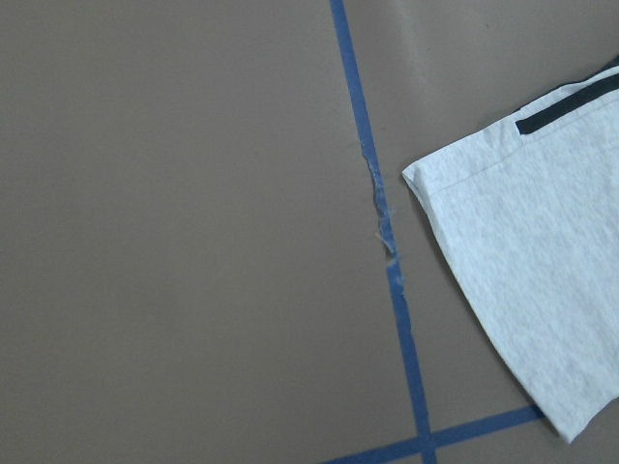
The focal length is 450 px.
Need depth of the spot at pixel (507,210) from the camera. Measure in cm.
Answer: About 32.7 cm from the camera.
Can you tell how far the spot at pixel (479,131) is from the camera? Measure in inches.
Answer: 13.1 in, roughly.
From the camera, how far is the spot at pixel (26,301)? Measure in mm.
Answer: That's 259 mm.
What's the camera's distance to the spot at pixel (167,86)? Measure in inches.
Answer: About 11.6 in.
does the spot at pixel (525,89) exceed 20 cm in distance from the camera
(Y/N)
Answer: Y
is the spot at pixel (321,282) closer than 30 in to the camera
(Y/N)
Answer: Y
